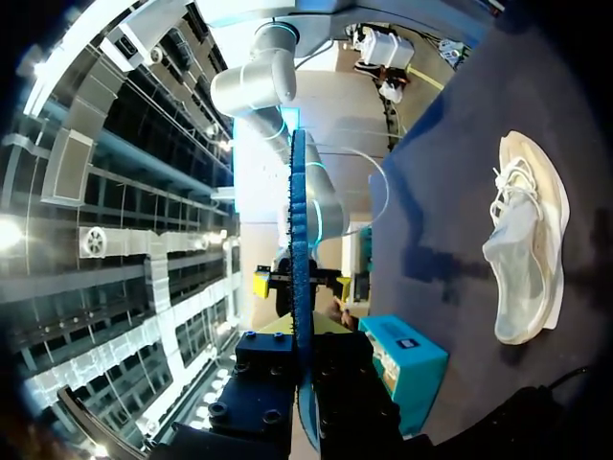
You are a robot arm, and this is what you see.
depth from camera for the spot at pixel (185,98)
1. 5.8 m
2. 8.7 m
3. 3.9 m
3.

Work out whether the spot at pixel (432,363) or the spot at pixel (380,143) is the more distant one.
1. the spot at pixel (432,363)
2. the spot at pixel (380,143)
2.

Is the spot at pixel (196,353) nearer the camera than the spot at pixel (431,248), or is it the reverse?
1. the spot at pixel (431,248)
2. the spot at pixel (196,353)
1.

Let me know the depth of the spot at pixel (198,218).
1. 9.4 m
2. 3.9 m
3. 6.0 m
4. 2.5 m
3.

